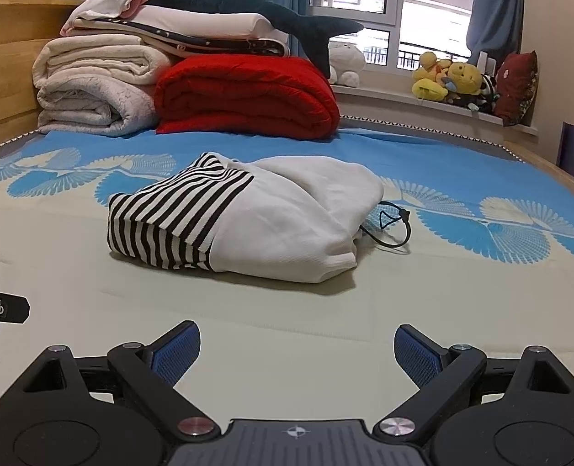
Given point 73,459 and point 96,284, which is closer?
point 73,459

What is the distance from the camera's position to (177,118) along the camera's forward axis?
105.3 cm

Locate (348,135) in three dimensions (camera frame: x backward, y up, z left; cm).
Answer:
(-113.4, 33.9, -20.9)

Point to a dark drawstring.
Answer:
(405,216)

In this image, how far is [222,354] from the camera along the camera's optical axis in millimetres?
263

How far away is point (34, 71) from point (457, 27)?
2616 mm

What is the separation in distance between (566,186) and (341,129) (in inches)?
32.50

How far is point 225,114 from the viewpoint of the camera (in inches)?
40.52

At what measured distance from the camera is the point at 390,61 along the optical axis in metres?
2.186

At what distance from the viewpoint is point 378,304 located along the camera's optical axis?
323 mm

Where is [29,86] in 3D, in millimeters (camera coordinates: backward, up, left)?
(-1043, 632, 1088)

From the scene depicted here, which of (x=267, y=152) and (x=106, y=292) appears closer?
(x=106, y=292)

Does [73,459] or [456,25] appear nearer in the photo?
[73,459]

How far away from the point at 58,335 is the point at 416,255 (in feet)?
1.360

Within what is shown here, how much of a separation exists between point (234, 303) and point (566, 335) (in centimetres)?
35.9

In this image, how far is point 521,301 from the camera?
1.067ft

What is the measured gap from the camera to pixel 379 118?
1.435 m

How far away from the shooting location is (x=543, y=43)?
1186 mm
